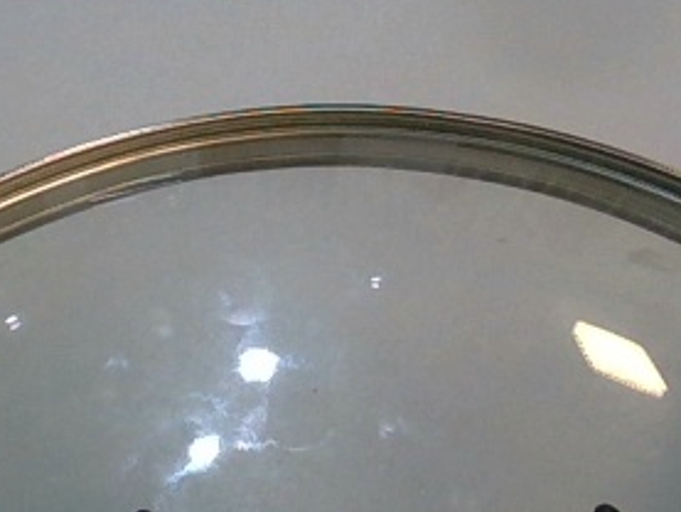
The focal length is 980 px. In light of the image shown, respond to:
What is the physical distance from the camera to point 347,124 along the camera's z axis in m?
0.177

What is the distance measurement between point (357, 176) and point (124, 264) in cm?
4.5

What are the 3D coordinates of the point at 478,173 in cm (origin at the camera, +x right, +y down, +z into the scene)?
(2.4, -1.4, 17.8)

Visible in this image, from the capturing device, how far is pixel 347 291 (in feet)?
0.607

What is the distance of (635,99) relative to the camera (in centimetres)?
49.6

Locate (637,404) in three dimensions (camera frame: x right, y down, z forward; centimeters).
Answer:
(5.3, 2.7, 17.9)

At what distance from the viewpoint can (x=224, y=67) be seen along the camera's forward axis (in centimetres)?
52.1

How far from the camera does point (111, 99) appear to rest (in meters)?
0.511

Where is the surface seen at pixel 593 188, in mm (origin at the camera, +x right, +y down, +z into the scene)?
(44, -11, 175)

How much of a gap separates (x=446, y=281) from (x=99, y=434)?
0.071 metres

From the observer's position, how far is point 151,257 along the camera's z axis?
17.8 cm

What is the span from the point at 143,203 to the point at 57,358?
1.27 inches

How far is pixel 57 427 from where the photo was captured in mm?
178

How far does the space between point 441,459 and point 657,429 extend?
0.041m

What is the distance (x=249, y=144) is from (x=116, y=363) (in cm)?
4.7

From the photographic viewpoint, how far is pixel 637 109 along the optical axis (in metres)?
0.491

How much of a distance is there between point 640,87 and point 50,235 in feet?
1.287

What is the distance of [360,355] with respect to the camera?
0.189 metres
